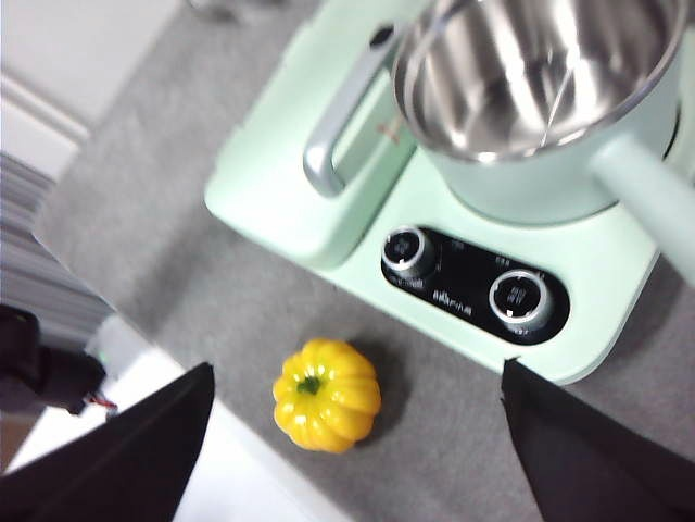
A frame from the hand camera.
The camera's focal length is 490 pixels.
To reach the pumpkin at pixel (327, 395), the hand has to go left.
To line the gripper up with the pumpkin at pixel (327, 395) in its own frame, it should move 2.1 cm left and 14.5 cm down.
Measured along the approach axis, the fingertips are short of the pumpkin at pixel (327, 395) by 18.7 cm.
